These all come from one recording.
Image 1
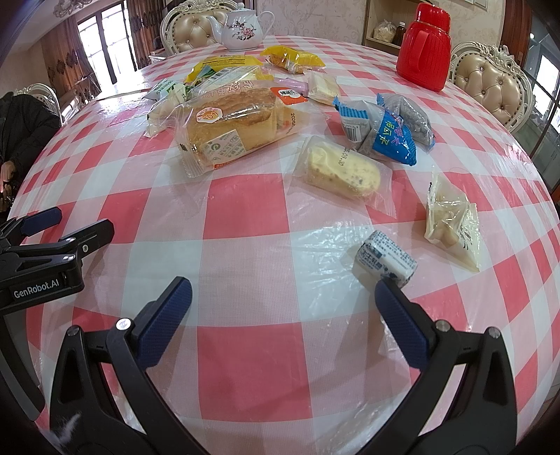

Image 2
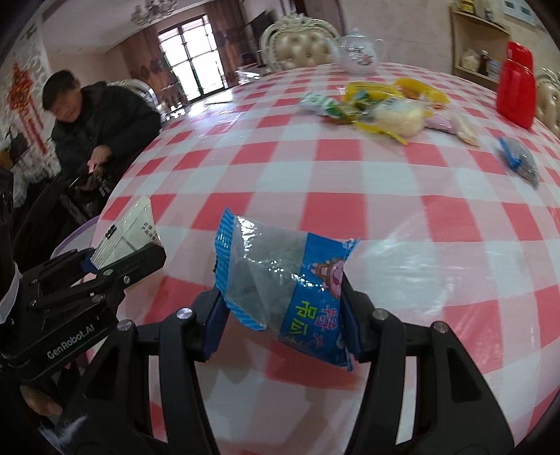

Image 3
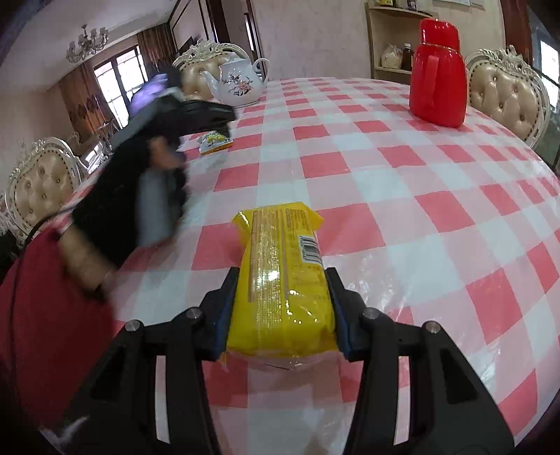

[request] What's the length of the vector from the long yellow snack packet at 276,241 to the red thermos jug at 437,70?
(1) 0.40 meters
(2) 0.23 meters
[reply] 1
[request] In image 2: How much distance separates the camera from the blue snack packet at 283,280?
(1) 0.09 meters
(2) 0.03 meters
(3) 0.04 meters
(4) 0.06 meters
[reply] 1
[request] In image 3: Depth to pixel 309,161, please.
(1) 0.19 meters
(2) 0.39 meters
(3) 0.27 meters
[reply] 3
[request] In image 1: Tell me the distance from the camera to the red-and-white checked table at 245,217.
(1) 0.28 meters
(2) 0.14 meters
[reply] 2
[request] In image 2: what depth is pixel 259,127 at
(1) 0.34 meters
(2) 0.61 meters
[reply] 1
